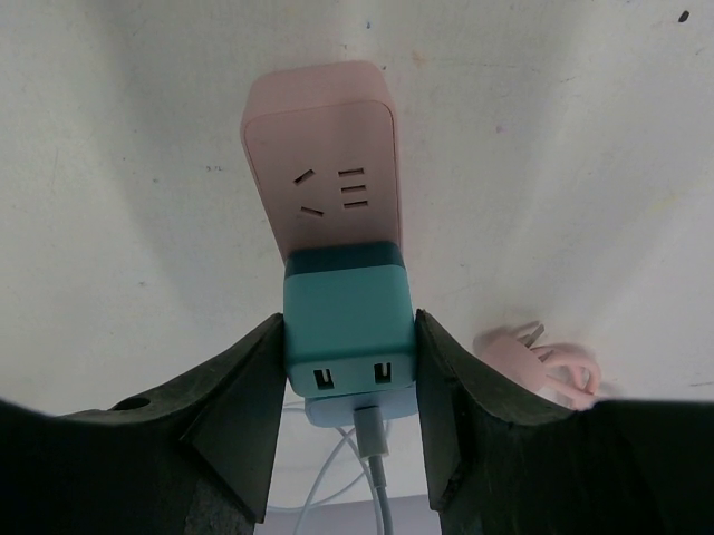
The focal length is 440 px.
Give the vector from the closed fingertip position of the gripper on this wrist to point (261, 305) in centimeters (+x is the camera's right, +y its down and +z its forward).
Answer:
(-4.4, 0.1, 5.6)

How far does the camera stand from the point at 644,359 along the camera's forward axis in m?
0.29

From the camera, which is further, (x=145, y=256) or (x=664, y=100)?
(x=145, y=256)

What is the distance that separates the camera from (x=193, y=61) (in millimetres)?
120

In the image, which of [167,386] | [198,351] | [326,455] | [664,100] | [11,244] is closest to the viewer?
[167,386]

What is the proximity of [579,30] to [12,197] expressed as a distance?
188mm

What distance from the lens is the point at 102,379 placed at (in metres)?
0.24

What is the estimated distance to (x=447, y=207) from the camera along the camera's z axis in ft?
0.56

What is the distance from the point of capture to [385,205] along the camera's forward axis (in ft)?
0.43

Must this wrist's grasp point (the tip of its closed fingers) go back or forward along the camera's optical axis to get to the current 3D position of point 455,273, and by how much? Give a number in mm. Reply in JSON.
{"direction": "forward", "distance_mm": 51}

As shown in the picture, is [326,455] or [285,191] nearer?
[285,191]

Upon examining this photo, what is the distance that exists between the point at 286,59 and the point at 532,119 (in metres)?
0.08

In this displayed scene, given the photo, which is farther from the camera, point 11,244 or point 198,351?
point 198,351

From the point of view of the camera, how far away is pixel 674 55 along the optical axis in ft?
0.43

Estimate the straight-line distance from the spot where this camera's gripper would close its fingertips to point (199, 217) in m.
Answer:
0.07

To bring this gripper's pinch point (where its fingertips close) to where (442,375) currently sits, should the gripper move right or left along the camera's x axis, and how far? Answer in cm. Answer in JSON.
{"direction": "right", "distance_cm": 2.1}

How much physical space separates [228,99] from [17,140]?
6.7cm

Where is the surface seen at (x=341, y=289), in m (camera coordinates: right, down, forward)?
(-0.007, 0.007, 0.136)

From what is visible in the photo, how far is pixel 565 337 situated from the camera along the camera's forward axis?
253 mm

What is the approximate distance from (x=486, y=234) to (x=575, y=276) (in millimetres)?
60

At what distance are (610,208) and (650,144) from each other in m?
0.03

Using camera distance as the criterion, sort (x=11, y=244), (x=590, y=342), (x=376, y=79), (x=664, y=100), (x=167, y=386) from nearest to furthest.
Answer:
(x=167, y=386) → (x=376, y=79) → (x=664, y=100) → (x=11, y=244) → (x=590, y=342)

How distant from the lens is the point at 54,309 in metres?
0.19

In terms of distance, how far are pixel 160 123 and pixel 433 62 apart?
0.08 m

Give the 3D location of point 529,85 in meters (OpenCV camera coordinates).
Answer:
(0.050, -0.056, 0.134)

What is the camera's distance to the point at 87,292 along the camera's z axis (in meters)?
0.19

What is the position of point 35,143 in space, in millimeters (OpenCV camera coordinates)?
(-102, -38, 134)
